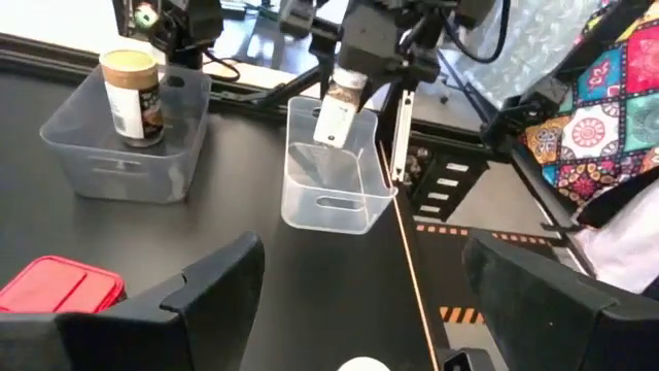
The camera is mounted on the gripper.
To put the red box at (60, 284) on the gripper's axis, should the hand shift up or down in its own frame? down
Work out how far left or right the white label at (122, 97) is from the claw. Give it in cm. left: 26.4
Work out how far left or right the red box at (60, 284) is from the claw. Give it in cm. left: 19.7
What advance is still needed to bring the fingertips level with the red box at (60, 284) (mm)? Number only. 93
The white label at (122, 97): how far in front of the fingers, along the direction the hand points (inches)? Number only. 12.3
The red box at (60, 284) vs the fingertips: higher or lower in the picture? lower
